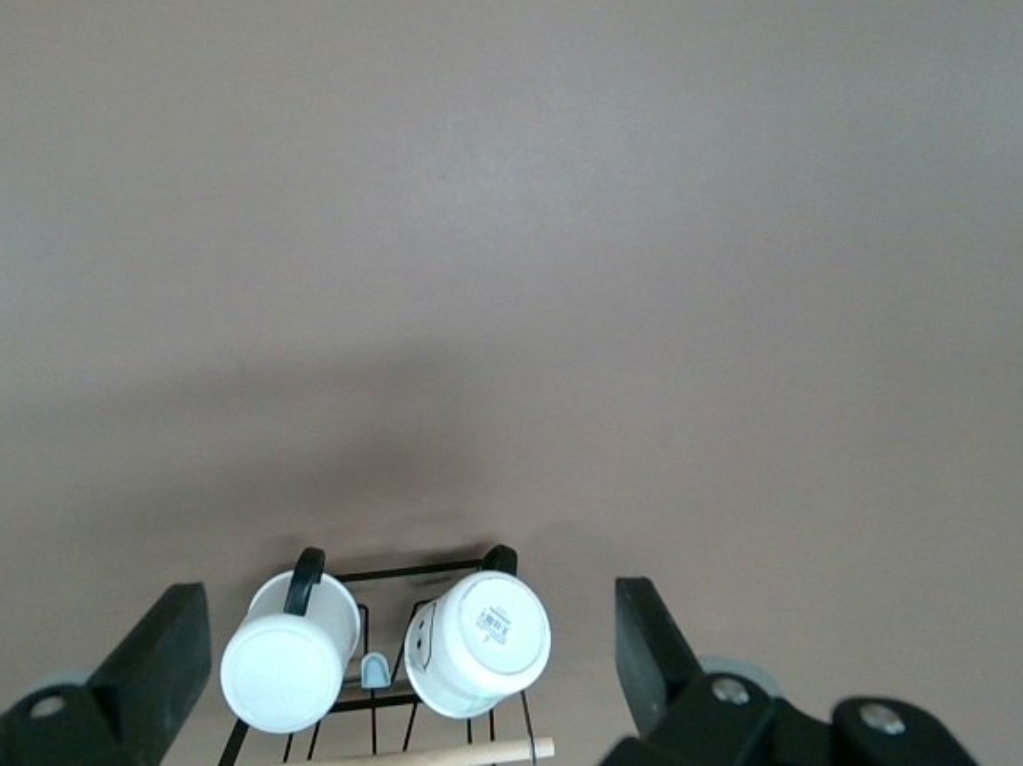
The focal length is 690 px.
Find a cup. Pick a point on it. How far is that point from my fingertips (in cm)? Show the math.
Where the fingertips would meet: pixel (413, 592), depth ~ 16.4 cm
Cup: pixel (476, 645), depth ~ 48.8 cm
Forward = object depth - fingertip depth = 48.8 - 16.4 = 32.4 cm
Right of the fingertips ~ 2.3 cm
Down from the fingertips ~ 15.7 cm
Total distance = sqrt(forward**2 + right**2 + down**2) = sqrt(32.4**2 + 2.3**2 + 15.7**2) = 36.1 cm
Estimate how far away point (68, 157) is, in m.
0.580
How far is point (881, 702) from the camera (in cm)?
9.8
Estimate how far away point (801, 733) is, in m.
0.101
